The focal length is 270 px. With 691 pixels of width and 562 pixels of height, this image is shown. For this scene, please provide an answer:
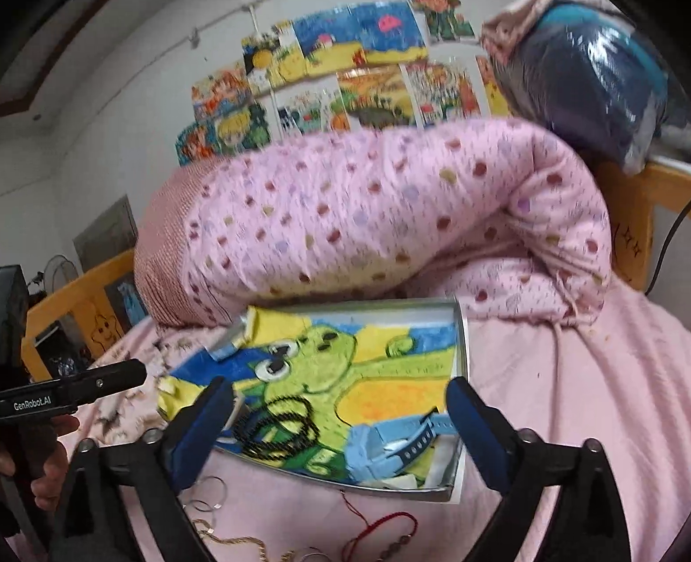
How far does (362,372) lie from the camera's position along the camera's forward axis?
1.003 feet

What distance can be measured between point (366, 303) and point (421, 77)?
0.991 metres

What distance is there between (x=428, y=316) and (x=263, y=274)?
24.0 cm

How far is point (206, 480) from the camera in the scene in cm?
19.1

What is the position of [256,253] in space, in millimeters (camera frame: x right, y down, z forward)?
(-132, -43, 387)

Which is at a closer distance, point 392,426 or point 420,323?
point 392,426

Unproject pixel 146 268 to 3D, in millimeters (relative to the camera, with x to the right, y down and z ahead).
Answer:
(-430, -37, 474)

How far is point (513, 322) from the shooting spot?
11.96 inches

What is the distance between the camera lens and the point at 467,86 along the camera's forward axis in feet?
2.646

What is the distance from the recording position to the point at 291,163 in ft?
1.445

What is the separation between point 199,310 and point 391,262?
36.0cm

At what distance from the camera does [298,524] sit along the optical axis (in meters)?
0.147

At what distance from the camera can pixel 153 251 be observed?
18.68 inches

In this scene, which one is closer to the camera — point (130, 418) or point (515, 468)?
point (515, 468)

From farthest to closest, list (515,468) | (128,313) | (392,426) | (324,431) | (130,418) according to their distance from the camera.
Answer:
(128,313) > (130,418) > (324,431) > (392,426) > (515,468)

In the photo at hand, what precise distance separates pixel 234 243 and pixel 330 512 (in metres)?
0.387

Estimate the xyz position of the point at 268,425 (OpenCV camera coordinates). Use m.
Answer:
(-0.084, 0.155, 0.256)

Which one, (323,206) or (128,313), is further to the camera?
(128,313)

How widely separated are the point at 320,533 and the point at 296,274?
12.23 inches

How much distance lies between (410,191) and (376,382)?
21.8cm

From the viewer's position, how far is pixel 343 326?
39.5 cm

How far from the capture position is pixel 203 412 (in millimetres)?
76

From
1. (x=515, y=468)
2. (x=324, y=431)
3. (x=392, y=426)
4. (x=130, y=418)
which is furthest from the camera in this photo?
(x=130, y=418)
